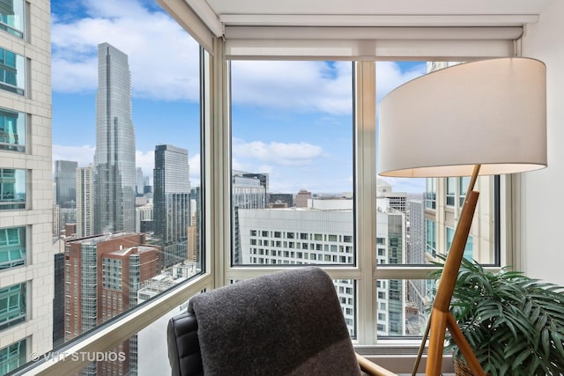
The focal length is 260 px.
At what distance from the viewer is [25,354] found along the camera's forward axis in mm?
798

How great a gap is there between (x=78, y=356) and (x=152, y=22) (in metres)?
1.49

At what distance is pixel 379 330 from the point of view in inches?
75.4

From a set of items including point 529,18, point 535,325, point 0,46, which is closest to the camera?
point 0,46

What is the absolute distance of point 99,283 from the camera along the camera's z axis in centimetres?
103

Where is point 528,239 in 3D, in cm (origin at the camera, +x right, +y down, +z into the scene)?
(162, 34, 174)

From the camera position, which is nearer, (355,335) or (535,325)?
(535,325)

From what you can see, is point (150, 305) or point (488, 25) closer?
point (150, 305)

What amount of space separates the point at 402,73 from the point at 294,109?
2.66 feet

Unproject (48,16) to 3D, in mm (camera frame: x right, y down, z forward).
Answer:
(-770, -565, 871)

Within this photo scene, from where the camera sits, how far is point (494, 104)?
75 cm

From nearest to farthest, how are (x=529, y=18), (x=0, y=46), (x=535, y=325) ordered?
(x=0, y=46) < (x=535, y=325) < (x=529, y=18)

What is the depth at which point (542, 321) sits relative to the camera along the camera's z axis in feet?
3.76

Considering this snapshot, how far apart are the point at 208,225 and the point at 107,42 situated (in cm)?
113

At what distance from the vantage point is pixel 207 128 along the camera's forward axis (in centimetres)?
180

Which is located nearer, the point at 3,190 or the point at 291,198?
the point at 3,190

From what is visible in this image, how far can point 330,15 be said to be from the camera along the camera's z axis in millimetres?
1680

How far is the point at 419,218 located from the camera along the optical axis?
1.89 m

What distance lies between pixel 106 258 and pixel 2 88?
65cm

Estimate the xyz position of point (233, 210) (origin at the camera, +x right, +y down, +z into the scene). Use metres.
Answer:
(-0.36, 0.17, 1.94)

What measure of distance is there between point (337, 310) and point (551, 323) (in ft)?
3.01

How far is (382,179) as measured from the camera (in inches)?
73.7

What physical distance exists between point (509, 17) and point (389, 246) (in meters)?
1.66
